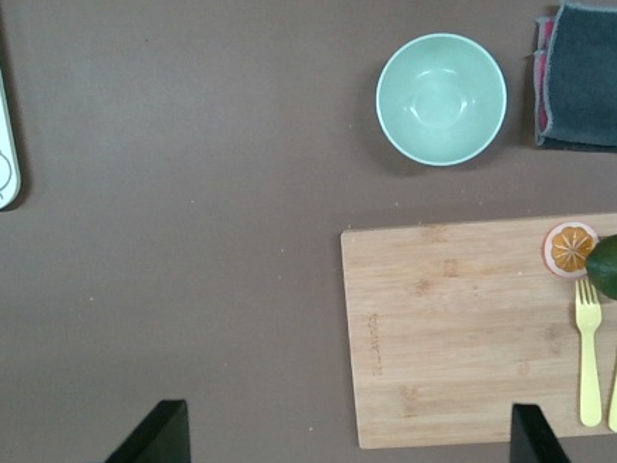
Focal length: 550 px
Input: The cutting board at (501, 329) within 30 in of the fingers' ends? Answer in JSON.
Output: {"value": true}
